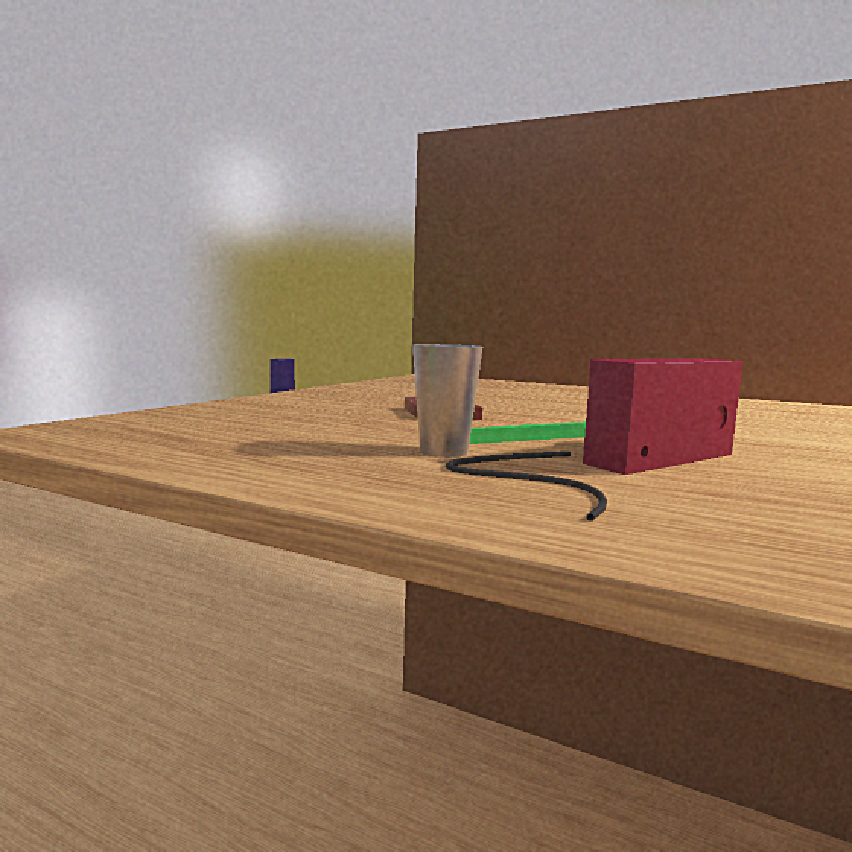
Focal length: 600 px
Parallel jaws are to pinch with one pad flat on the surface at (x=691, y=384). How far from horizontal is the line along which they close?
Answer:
~0 deg.
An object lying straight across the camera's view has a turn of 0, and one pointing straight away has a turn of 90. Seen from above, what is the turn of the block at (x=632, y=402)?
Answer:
~35 deg.
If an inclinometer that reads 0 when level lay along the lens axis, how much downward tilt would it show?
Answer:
~10 deg.
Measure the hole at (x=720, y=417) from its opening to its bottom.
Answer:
~0.3 centimeters.
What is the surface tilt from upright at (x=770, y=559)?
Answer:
~90 deg.
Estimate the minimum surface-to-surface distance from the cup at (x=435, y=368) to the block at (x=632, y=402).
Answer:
~10.4 centimeters.
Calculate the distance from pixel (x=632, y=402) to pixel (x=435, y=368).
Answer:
~18.2 centimeters.
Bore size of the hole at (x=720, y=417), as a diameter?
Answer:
~2.6 centimeters.
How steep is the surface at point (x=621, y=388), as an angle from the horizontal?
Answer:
~90 deg.
